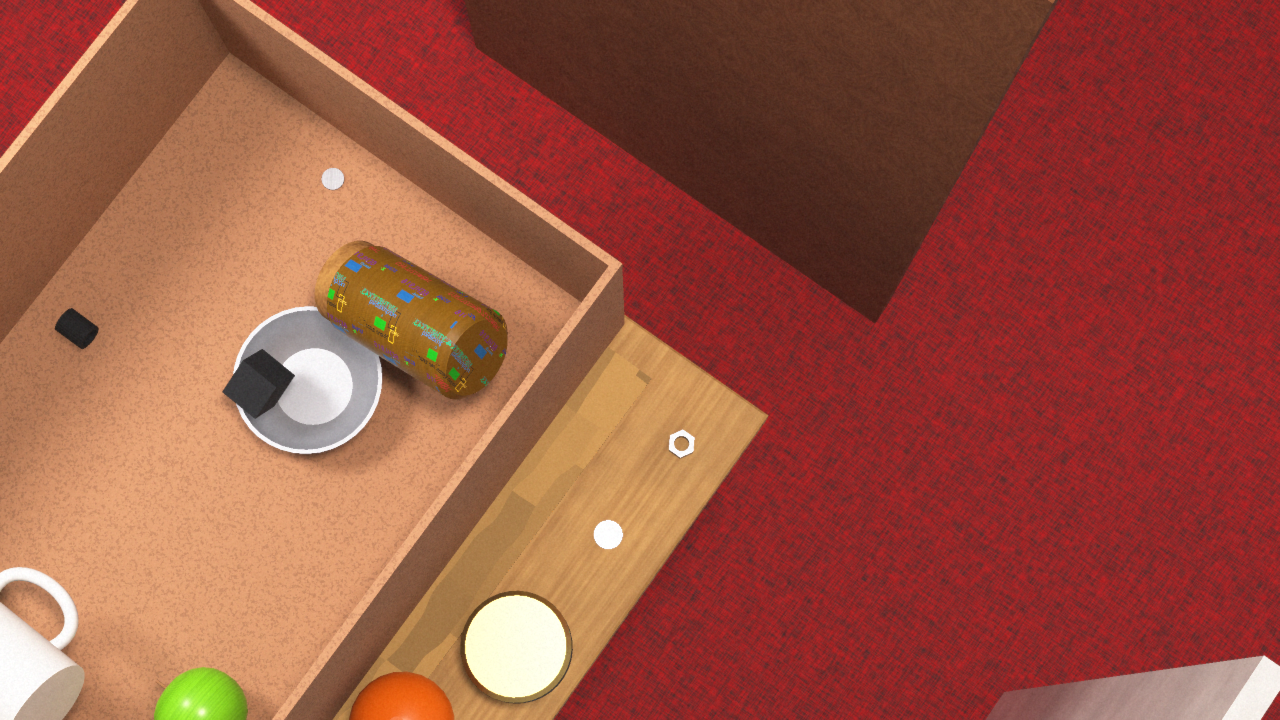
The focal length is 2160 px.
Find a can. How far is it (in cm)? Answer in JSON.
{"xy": [516, 647], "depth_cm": 164.2}
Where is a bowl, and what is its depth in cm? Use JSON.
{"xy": [318, 385], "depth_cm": 170.8}
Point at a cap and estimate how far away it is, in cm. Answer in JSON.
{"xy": [76, 328], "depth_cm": 169.8}
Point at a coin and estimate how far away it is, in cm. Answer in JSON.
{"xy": [332, 179], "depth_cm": 173.9}
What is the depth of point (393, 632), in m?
1.66
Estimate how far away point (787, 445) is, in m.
2.42
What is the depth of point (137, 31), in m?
1.57
